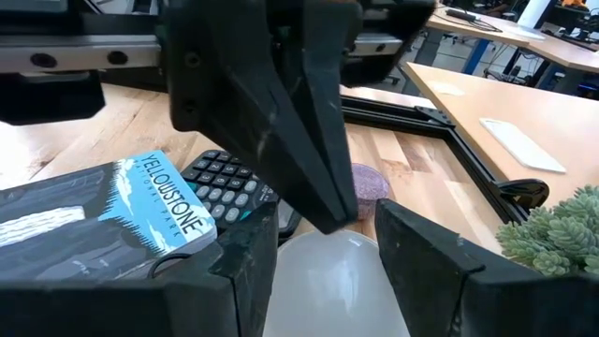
Towing the potted plant @ (x=564, y=244) and the purple disc @ (x=371, y=185) away from the lens together, is the purple disc @ (x=371, y=185) the trailing one? Answer: no
Suppose the image is rotated so its left edge becomes the top edge. Would the potted plant @ (x=564, y=244) be below or above the purple disc @ (x=371, y=185)? Answer: below
To make 'the purple disc @ (x=371, y=185) is ___ the camera than the potted plant @ (x=564, y=244)' true, which would you put in the blank, farther from or closer to? Answer: farther from
A stop to keep the purple disc @ (x=371, y=185) from being shoved away by the gripper should go on which side of the purple disc @ (x=371, y=185), right or left, in the camera's view? Answer: right
If you packed items into a bag while scanning the picture left to right, would the calculator @ (x=231, y=191) go in after the potted plant @ (x=564, y=244)? Answer: no
